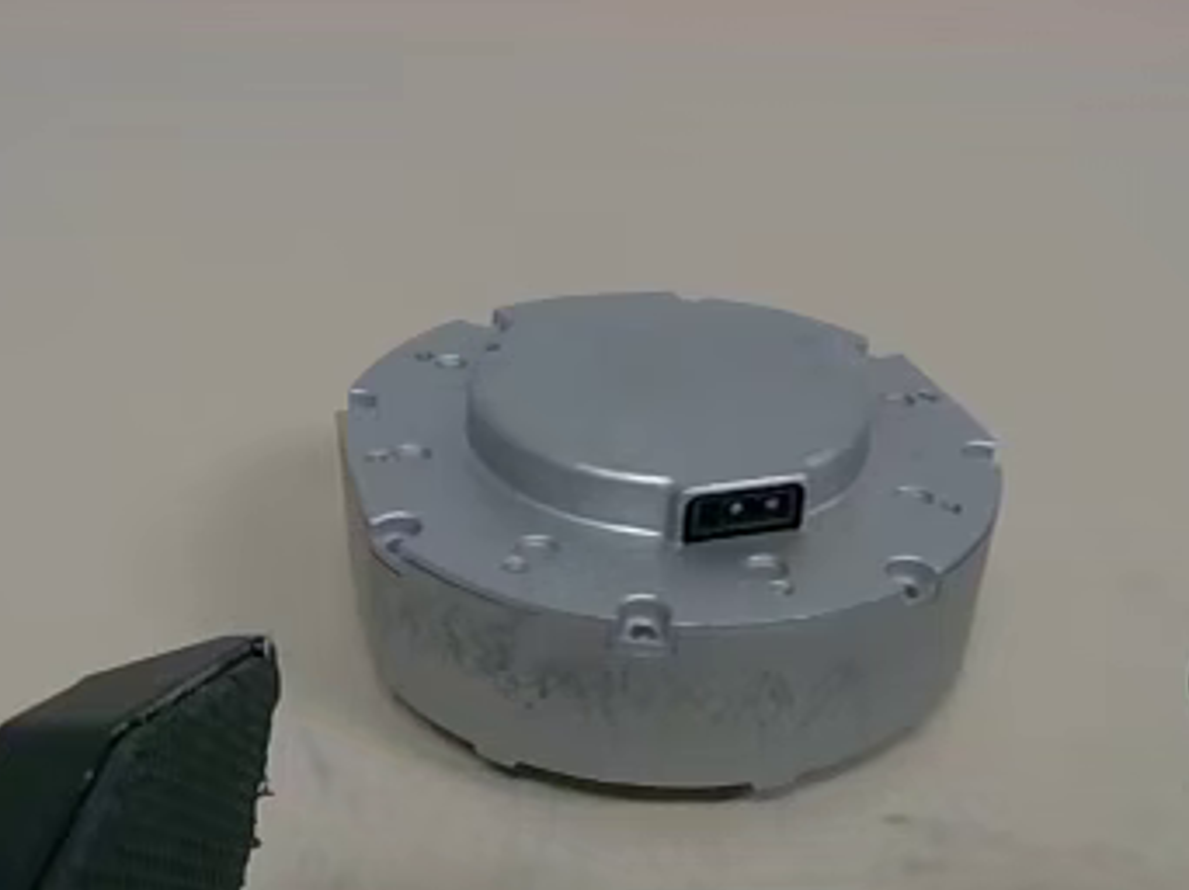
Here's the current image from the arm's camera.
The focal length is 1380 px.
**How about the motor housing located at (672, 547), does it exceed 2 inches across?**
Yes

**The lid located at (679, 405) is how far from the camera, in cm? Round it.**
Approximately 19 centimeters

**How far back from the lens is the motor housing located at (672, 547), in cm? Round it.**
Approximately 18 centimeters

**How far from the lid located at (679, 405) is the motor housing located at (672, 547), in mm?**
Approximately 24 millimeters

